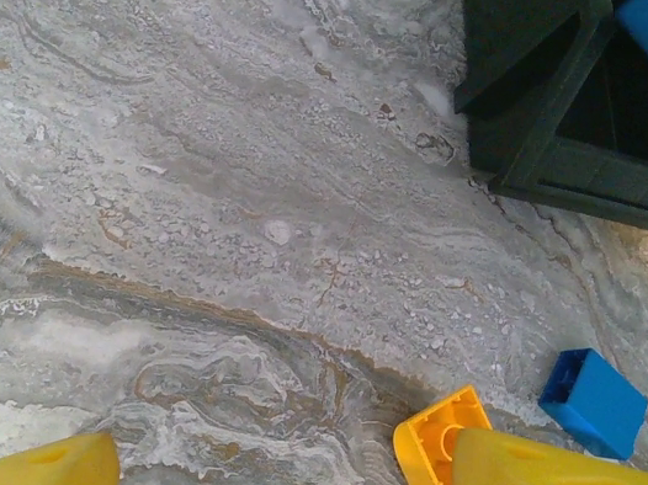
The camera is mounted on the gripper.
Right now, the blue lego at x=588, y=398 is 17.4 cm from the gripper tips.
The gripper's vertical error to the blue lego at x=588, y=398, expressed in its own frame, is 6.4 cm down.
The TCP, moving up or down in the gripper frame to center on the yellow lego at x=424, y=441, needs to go 5.5 cm down.
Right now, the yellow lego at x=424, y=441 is 9.6 cm from the gripper tips.
